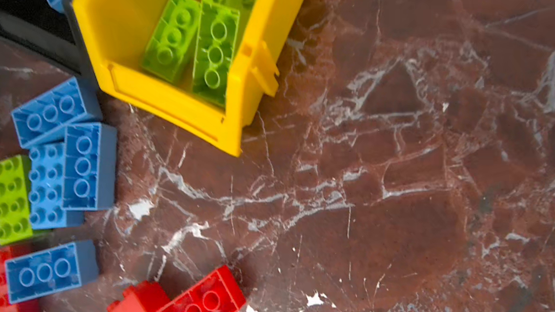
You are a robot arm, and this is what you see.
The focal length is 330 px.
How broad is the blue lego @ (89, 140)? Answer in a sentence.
The blue lego @ (89, 140) has a width of 4.0 centimetres.
